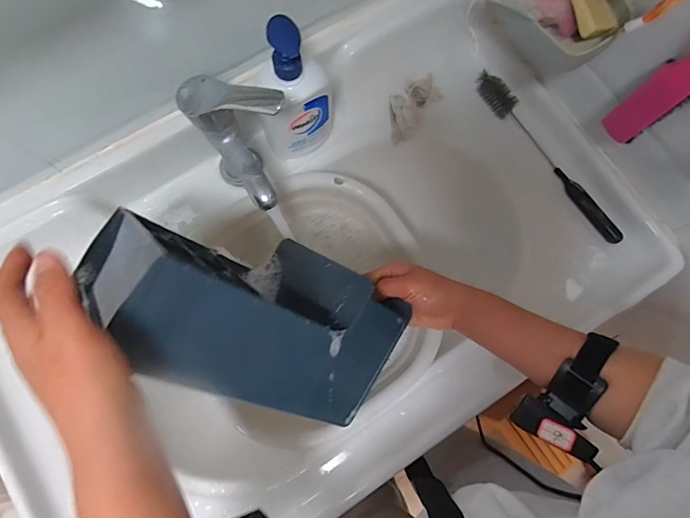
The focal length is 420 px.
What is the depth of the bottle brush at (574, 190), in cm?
57.0
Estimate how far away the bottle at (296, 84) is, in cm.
48.9
